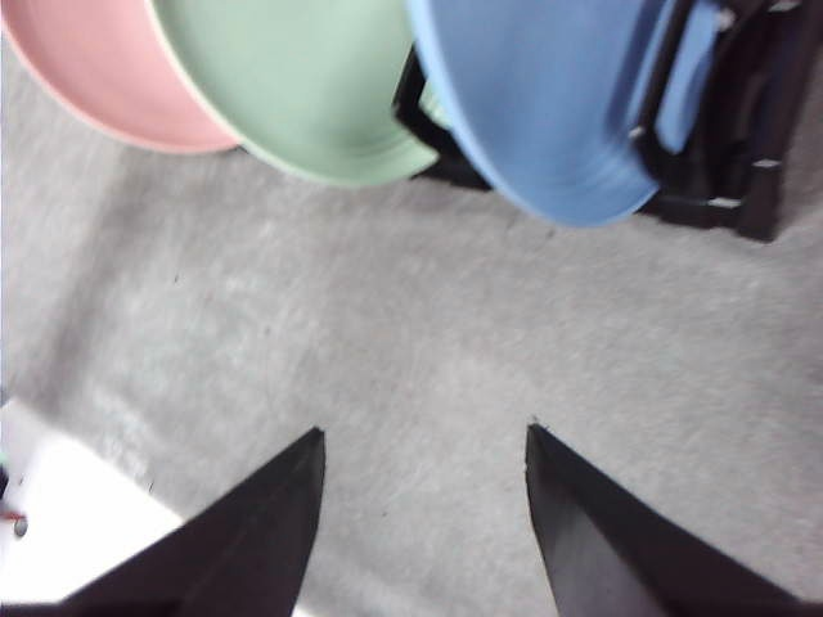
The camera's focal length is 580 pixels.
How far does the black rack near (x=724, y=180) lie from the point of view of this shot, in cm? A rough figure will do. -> approx. 26 centimetres
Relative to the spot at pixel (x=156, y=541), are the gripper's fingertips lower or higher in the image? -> higher
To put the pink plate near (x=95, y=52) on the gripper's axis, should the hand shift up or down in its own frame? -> up
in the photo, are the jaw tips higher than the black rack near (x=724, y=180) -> no
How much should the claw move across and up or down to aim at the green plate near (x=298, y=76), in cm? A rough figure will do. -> 7 centimetres left, then 7 centimetres up
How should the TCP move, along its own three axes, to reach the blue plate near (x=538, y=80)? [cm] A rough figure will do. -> 5 centimetres right, then 7 centimetres up, then 15 centimetres forward
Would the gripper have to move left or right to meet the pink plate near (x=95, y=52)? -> left
